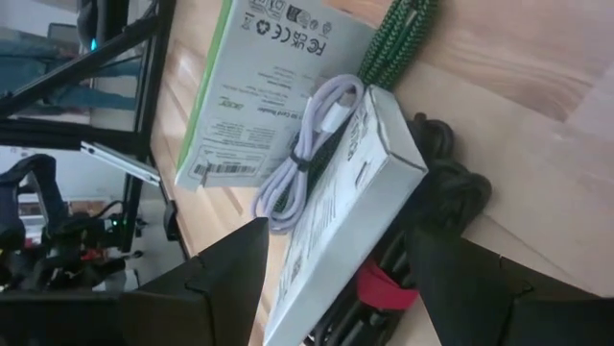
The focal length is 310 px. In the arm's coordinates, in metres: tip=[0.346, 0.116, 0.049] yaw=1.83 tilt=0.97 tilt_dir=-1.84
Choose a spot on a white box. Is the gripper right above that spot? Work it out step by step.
White box: pixel (350, 197)
Where the gripper would land: (338, 228)
Offset right in the image ≈ 0.003 m
Offset up in the image ≈ 0.011 m
Image right, in the arm's axes = (cos(yaw), sin(yaw)) = (cos(1.83), sin(1.83)) = (-0.256, 0.967)
Image up, in the arm's axes = (-sin(yaw), cos(yaw)) = (-0.967, -0.256)
Move = offset right × image right + offset up × image up = 0.003 × (-0.256, 0.967) + 0.011 × (-0.967, -0.256) = (-0.011, 0.000) m
New position = tip + move = (0.346, 0.116) + (-0.011, 0.000) = (0.335, 0.116) m
Length of the move = √((-0.011)² + 0.000²) = 0.011 m
Lined up (within 0.02 m)? 0.011 < 0.02, so yes
